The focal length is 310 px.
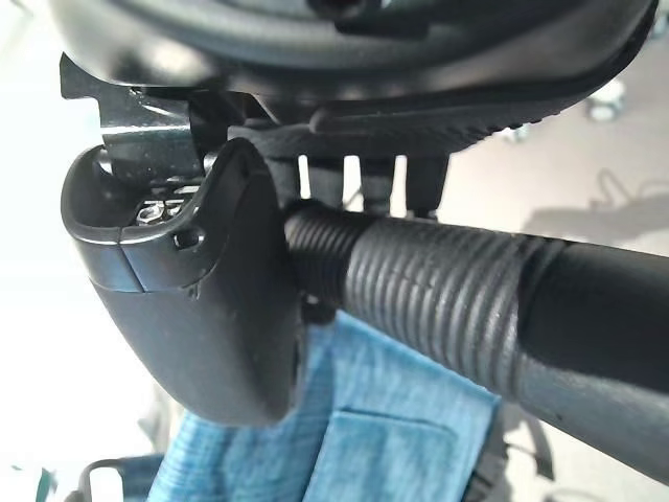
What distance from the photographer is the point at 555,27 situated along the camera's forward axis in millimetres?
43

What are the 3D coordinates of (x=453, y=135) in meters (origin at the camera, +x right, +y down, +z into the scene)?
(0.027, -0.029, 0.072)

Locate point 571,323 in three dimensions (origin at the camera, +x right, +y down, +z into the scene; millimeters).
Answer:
(38, 10, 50)

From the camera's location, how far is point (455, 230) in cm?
6.7

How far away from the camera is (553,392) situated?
0.05 meters

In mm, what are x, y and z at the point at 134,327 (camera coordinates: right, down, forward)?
(-40, 13, 63)

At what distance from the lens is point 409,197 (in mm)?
120

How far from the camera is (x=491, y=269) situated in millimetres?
58

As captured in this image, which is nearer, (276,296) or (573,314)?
(573,314)

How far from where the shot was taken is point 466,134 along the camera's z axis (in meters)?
0.07

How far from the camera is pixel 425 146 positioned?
7.8cm

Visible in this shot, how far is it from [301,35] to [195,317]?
50mm

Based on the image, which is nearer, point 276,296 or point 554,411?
point 554,411

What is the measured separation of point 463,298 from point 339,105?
0.143 feet

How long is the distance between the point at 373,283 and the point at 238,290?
29 mm

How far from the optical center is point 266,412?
8.2cm

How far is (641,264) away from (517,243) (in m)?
0.02

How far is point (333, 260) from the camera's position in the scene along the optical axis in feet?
0.25

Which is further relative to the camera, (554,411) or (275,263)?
(275,263)

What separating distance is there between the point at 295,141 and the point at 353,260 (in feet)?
0.12

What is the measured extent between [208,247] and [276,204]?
2.2cm
